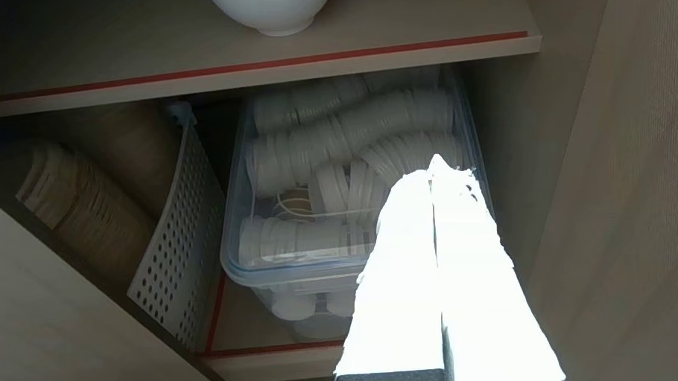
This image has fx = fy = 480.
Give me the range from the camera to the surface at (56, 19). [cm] 50.0
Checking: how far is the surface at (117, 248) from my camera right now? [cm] 57.7
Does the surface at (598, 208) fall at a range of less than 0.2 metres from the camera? no
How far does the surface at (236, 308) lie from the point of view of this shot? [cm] 74.4
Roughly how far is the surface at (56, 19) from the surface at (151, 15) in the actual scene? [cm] 9.9
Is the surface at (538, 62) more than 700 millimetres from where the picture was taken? no
